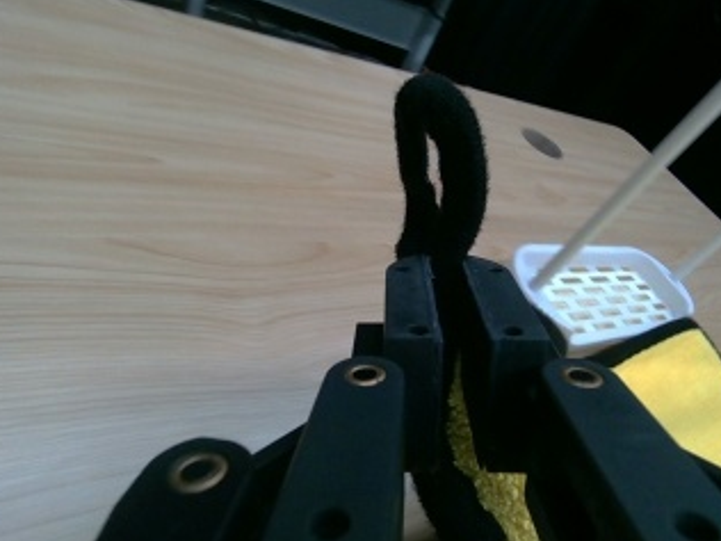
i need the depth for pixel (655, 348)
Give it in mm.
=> 294
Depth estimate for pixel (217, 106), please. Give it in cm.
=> 31.3
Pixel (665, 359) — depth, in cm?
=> 28.8
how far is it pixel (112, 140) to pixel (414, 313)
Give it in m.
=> 0.233
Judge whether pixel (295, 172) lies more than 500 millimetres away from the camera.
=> no
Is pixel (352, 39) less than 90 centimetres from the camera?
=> no
